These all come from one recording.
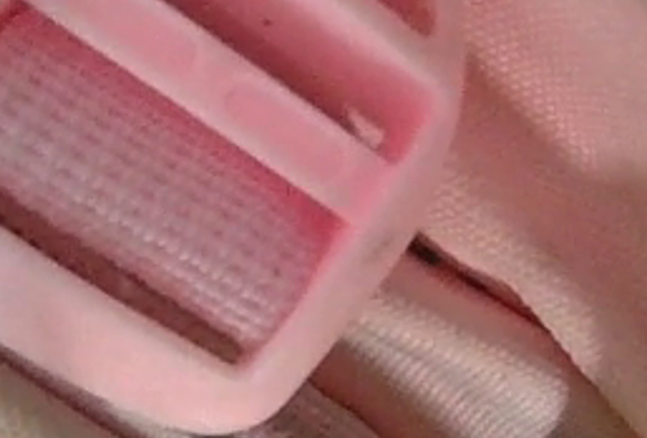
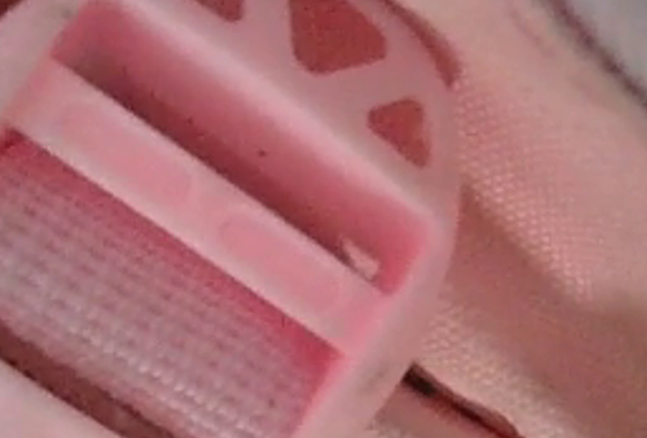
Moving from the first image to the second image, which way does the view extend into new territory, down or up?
up
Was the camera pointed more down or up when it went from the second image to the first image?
down
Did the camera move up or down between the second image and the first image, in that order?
down
